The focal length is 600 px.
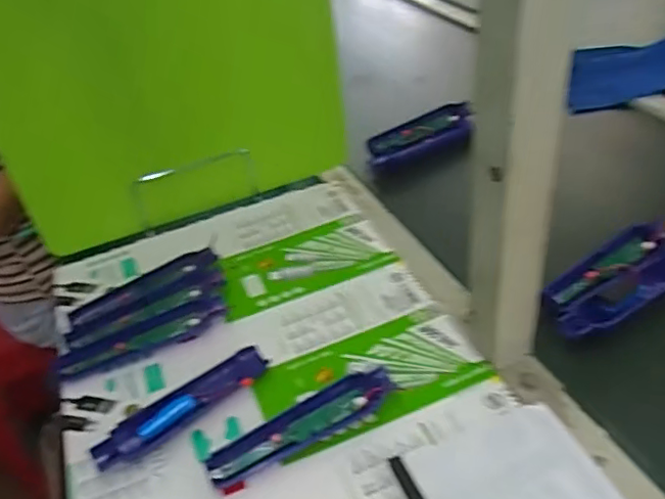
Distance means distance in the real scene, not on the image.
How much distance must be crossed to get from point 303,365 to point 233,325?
0.319 feet

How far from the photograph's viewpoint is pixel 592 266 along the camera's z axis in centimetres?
61.9

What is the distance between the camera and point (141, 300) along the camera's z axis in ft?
2.10

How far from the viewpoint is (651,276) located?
1.952 feet

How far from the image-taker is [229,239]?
723 millimetres

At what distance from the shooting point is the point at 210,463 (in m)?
0.48

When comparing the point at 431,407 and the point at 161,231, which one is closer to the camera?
the point at 431,407

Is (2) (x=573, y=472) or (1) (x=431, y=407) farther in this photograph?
(1) (x=431, y=407)

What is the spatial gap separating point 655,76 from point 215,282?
70.6 cm

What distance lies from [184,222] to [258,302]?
189mm

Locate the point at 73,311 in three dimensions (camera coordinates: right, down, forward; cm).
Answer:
(-27.6, 6.6, 63.2)

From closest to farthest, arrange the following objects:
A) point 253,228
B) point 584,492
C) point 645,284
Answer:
point 584,492 < point 645,284 < point 253,228

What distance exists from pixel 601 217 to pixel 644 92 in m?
0.19

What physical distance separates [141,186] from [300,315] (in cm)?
27.1

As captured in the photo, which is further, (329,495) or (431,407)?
(431,407)

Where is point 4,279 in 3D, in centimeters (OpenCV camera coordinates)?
(-51.3, 4.7, 92.4)

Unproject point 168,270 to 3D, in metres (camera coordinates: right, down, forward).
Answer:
(-0.187, 0.024, 0.678)

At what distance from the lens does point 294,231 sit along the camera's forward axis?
2.407 feet

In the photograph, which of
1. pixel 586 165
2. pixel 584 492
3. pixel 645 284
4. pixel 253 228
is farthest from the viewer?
pixel 586 165

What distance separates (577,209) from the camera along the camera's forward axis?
90.4 cm

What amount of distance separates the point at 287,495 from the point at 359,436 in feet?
0.25

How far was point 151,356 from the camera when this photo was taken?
0.59 metres

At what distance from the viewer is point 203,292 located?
647mm
